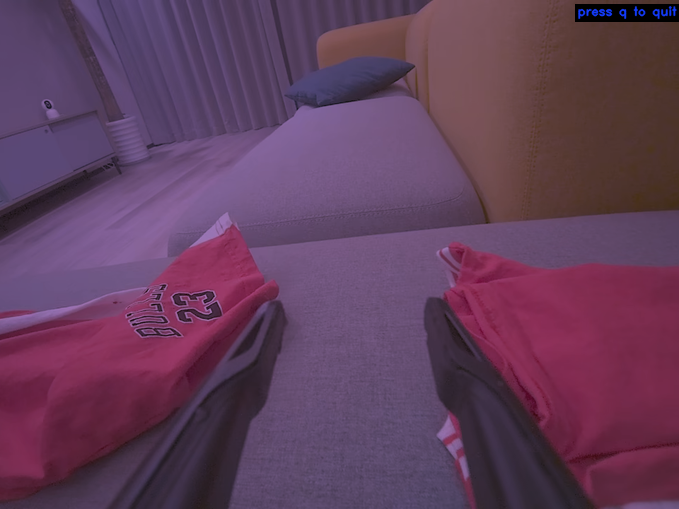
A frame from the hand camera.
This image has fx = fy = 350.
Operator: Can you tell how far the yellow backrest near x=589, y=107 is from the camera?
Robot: 391 mm.
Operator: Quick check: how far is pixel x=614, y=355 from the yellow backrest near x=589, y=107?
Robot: 363 mm.
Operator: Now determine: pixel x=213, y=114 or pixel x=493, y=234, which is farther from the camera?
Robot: Pixel x=213, y=114.
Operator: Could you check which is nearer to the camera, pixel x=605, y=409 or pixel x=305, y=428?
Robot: Pixel x=605, y=409.
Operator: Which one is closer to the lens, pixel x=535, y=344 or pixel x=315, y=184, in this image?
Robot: Pixel x=535, y=344.
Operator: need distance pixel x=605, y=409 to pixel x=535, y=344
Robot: 39 mm.
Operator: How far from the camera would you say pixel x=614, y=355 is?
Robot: 143 mm.
